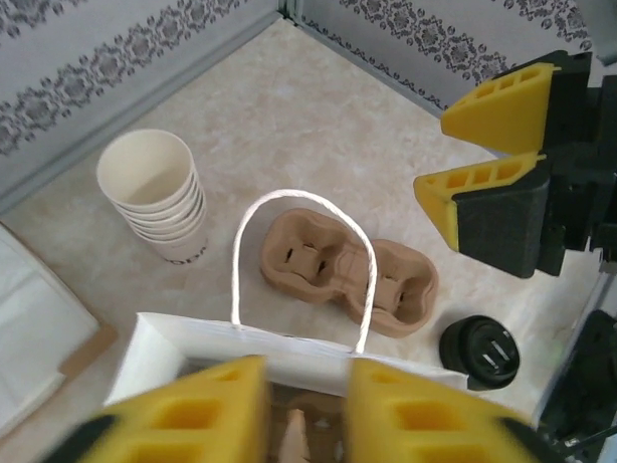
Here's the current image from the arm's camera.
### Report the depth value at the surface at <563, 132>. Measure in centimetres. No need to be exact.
Estimated at 22cm.

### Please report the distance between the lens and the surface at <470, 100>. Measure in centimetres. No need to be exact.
It's 23cm away.

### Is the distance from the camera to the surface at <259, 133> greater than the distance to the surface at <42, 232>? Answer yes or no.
Yes.

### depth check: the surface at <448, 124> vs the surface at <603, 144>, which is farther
The surface at <448, 124>, it's more distant.

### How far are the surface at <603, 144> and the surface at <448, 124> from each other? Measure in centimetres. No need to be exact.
That's roughly 10cm.

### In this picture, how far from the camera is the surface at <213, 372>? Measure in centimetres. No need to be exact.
Looks like 8cm.

